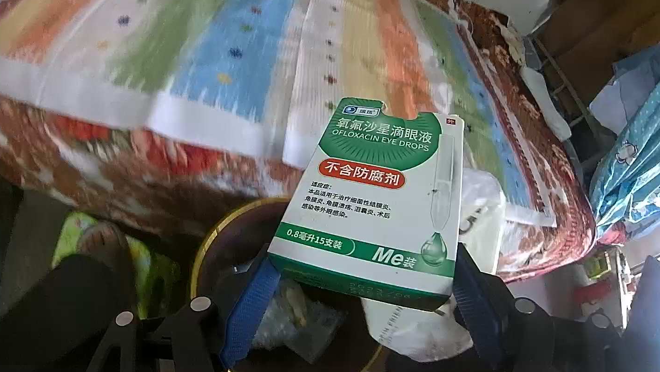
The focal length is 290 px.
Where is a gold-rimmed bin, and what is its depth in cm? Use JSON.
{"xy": [208, 245], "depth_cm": 26.8}
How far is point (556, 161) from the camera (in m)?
0.81
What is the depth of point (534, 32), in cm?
126.4
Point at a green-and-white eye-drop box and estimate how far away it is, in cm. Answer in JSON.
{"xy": [372, 204], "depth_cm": 11.4}
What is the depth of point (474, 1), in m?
1.19
